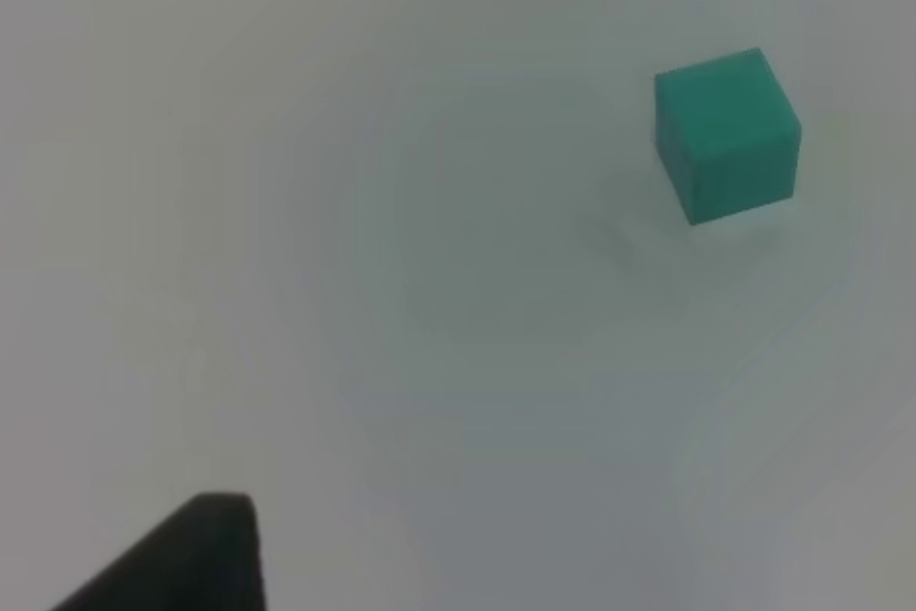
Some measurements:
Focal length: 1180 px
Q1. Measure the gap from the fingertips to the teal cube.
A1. ~0.282 metres

